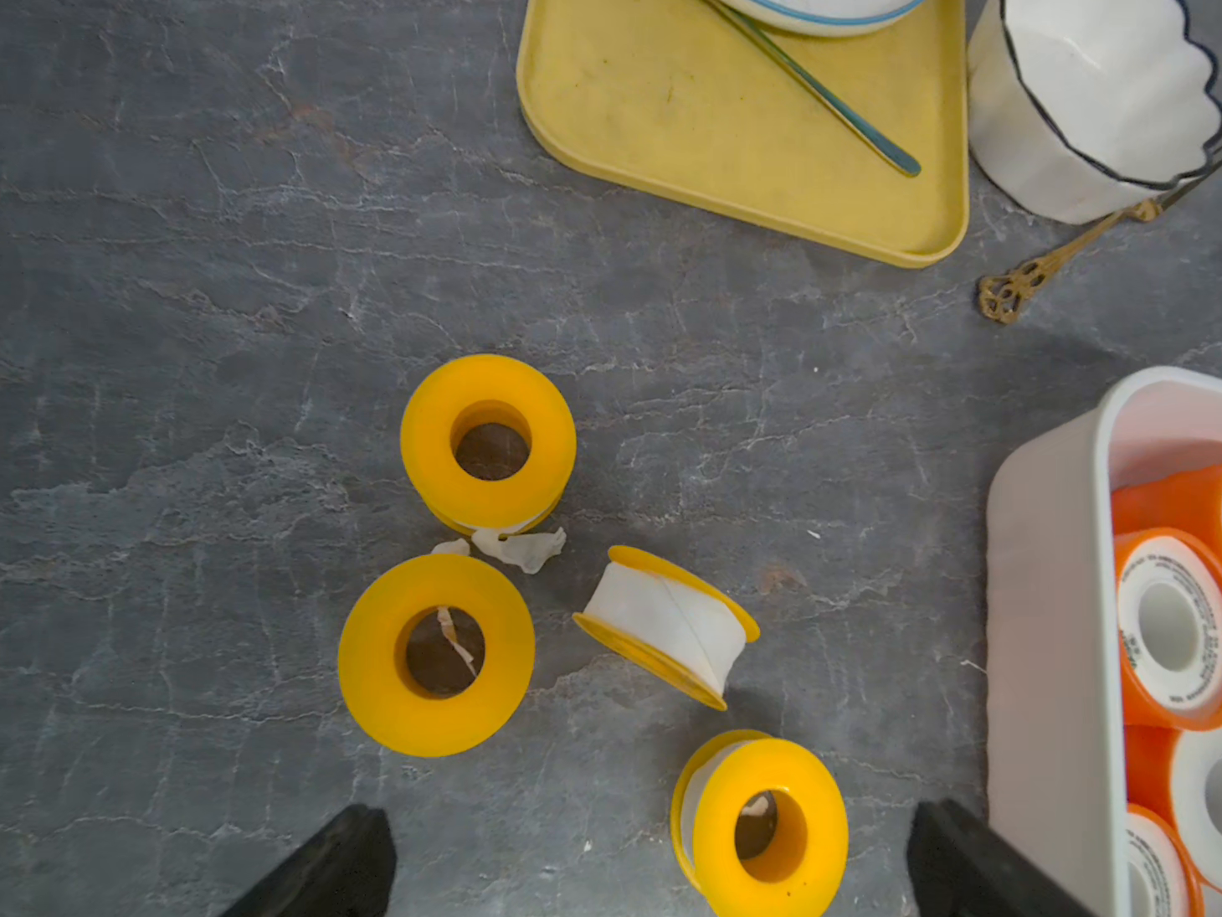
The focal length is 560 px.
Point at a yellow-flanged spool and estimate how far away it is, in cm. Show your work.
Pixel: (773, 891)
Opposite edges: (695, 885), (831, 776)
Apparent size = sqrt((831 - 695)^2 + (885 - 776)^2) = 174 px
Physical size: about 5.9 cm
Depth = focal length * physical size / apparent size = 560 * 5.9 / 174 = 19.0 cm
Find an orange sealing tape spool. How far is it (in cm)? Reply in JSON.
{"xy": [1181, 615], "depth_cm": 21.9}
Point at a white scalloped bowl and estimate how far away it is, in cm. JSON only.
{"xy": [1097, 116], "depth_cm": 31.9}
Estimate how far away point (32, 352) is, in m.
0.19
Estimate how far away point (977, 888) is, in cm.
7.7
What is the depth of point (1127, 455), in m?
0.26
